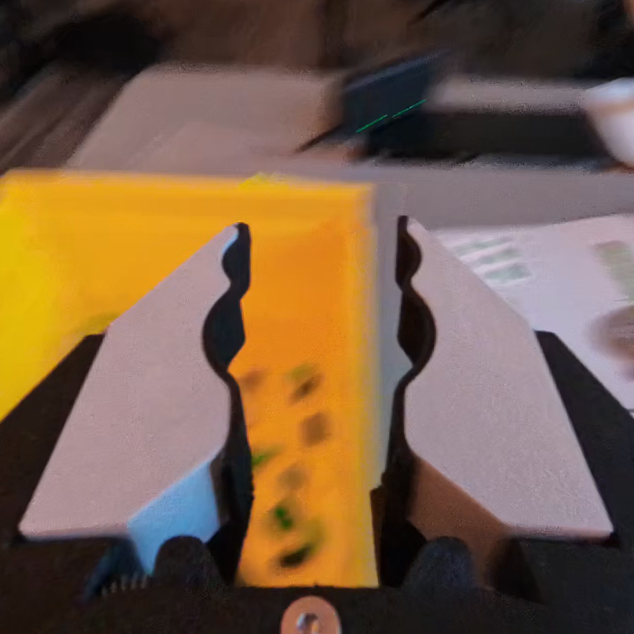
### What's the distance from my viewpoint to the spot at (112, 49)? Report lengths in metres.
Estimated at 2.045 metres.

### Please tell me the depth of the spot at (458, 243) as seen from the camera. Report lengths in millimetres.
I'd estimate 404 millimetres.

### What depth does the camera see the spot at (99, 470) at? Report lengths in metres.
It's roughly 0.073 metres from the lens.

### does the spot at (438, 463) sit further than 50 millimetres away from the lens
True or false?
true

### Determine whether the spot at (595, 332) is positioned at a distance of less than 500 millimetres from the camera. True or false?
true

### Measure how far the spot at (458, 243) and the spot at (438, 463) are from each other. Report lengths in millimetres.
My estimate is 356 millimetres.

